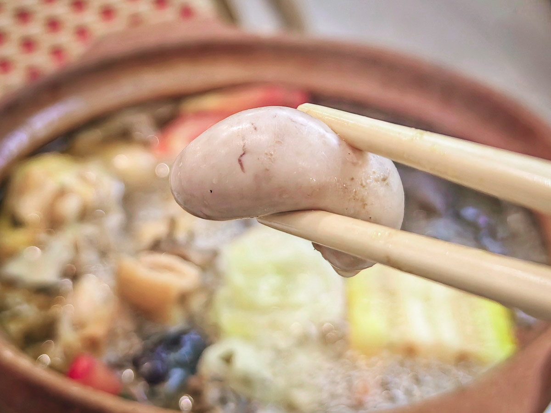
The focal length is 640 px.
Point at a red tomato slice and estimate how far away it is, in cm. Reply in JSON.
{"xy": [219, 111], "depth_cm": 24.9}
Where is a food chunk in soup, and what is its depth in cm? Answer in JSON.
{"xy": [286, 174], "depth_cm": 11.5}
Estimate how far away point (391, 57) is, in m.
0.245
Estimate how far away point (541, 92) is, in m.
0.309
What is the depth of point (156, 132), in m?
0.258
